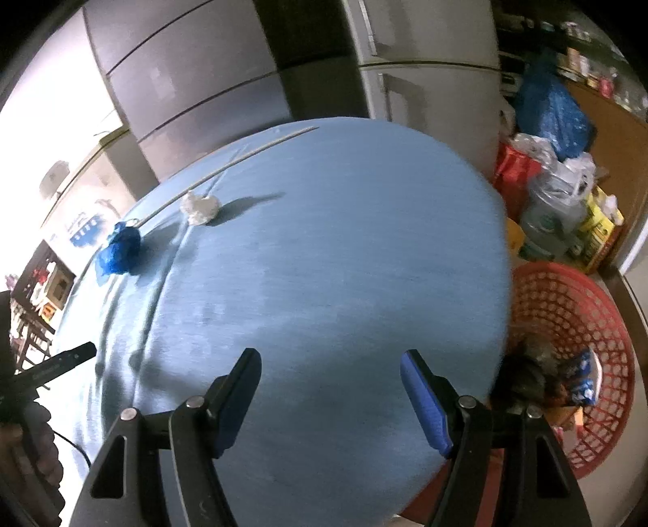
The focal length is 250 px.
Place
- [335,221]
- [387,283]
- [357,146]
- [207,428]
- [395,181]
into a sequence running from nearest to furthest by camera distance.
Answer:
[207,428] → [387,283] → [335,221] → [395,181] → [357,146]

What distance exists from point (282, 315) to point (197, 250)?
17.2cm

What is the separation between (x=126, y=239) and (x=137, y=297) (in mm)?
124

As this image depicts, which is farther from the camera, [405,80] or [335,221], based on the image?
[405,80]

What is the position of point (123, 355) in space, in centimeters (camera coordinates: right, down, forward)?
(-23.5, 8.1, 20.6)

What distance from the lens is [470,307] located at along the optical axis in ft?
0.52

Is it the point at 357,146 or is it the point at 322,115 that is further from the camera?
the point at 322,115

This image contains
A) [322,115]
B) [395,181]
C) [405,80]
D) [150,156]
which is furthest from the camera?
[322,115]

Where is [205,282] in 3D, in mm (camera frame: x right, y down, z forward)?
(-129, -2, 241)

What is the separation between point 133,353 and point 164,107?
79.9 cm

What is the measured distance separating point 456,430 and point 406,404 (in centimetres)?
7.3

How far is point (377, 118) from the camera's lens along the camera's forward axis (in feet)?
2.18

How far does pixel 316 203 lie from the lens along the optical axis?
0.28 meters

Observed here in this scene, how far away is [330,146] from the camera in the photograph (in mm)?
387

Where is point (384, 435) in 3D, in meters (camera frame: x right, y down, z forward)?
(0.033, 0.087, 0.123)

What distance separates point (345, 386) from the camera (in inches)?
5.81

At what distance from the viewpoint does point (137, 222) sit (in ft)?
1.45

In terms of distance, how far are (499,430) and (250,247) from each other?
25.9cm

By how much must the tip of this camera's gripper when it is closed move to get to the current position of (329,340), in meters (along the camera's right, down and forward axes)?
(0.000, 0.002, 0.041)

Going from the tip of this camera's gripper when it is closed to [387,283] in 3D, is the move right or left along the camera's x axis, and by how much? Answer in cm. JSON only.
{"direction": "right", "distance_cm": 4.4}

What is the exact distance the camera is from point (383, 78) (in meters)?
0.54

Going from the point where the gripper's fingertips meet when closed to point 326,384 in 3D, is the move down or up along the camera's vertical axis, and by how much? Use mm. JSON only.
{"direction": "down", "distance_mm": 27}

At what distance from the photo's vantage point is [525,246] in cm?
72.7

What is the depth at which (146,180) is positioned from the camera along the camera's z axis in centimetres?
88.7

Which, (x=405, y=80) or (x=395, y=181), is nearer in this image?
(x=395, y=181)

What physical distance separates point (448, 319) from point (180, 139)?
3.014 ft

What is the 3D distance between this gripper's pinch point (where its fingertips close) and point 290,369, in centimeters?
4.8
